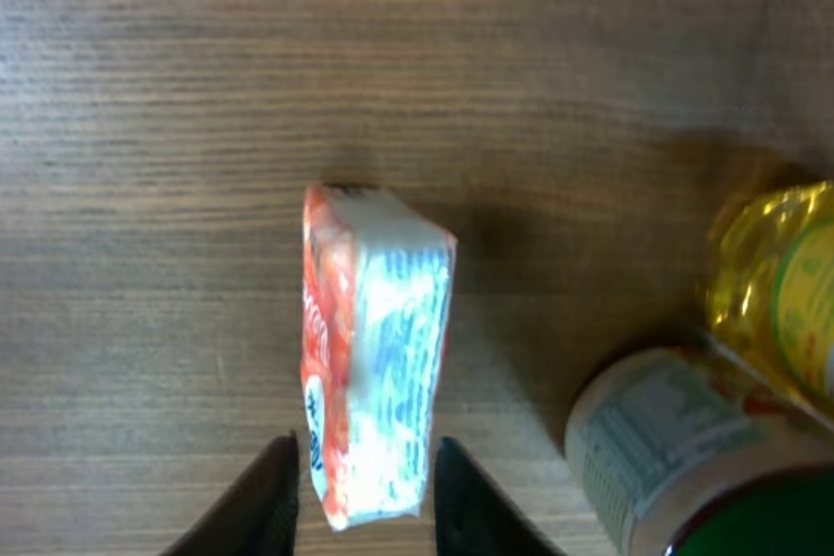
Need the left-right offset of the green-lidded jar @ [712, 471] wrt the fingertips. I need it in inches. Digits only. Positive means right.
+3.3
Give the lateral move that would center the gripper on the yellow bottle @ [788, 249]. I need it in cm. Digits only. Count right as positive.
+11.1
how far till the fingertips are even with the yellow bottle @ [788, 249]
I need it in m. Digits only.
0.051
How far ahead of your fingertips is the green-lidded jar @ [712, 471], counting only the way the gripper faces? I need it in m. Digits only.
0.019
